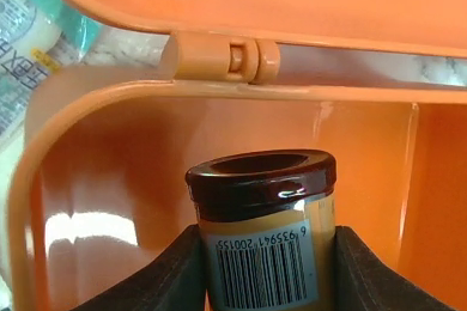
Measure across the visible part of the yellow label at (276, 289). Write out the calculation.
True size ≈ 2.4 cm
Edge pixels: (209, 298), (333, 283)
Apparent size = √((333 − 209)² + (298 − 283)²) = 125 px
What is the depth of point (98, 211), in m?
0.203
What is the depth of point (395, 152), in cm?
27.9
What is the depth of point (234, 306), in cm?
8.4
